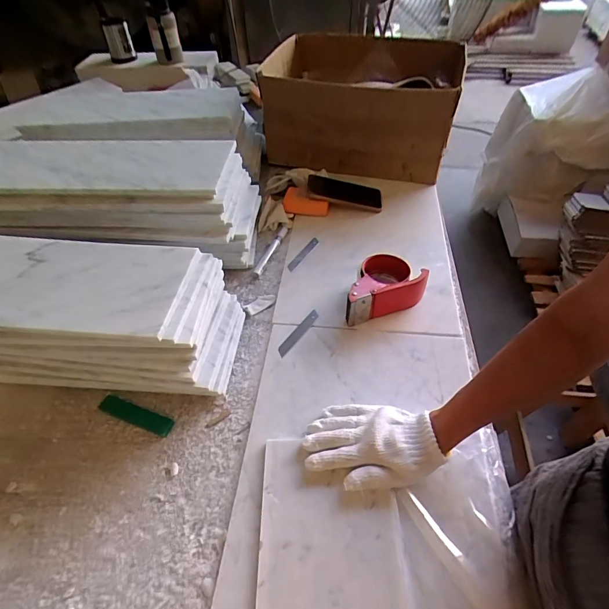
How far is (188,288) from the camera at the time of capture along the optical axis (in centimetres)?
51.3

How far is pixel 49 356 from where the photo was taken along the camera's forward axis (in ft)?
1.695

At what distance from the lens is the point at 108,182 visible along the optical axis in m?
0.625

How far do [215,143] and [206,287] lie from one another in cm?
27.9

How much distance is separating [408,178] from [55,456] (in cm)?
81.0

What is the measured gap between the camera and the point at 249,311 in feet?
2.225

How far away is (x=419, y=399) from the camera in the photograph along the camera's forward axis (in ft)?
1.816

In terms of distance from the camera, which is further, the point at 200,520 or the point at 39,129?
the point at 39,129

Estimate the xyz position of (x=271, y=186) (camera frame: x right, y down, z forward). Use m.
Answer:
(-0.070, -0.253, 0.852)

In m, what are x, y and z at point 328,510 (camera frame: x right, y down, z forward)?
(0.028, 0.236, 0.455)

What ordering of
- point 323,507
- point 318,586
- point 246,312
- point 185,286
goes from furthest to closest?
point 246,312, point 185,286, point 323,507, point 318,586

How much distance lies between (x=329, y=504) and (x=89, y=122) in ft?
3.139

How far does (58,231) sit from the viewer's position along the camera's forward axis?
2.241 ft

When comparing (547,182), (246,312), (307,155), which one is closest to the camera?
(246,312)

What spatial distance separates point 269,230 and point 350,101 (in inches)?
12.48

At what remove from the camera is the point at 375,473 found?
18.14 inches

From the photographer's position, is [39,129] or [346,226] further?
[39,129]

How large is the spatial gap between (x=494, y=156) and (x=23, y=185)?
1695 millimetres

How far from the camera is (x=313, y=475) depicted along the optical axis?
481mm

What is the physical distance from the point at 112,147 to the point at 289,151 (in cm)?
38.7

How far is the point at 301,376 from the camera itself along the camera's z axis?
0.585 meters

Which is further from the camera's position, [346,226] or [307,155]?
[307,155]

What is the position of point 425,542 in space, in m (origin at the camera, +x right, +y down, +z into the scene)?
(0.133, 0.263, 0.438)
